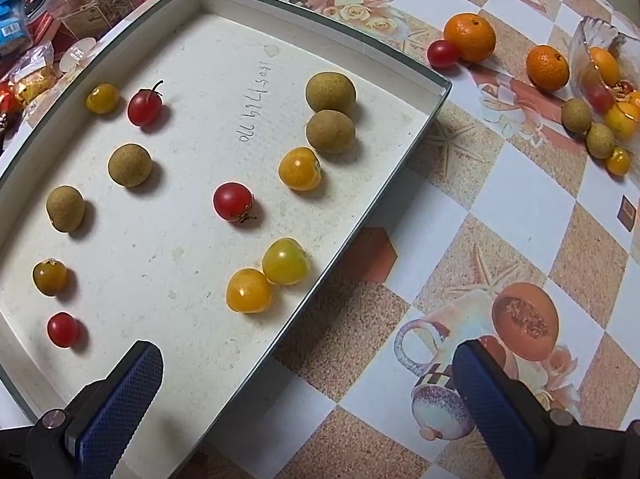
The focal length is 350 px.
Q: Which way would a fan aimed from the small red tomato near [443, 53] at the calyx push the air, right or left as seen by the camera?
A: Left
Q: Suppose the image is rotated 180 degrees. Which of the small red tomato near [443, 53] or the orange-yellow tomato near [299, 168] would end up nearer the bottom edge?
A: The small red tomato
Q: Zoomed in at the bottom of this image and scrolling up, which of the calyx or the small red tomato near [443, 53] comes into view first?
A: The calyx
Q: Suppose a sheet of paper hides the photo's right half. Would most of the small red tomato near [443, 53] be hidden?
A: Yes
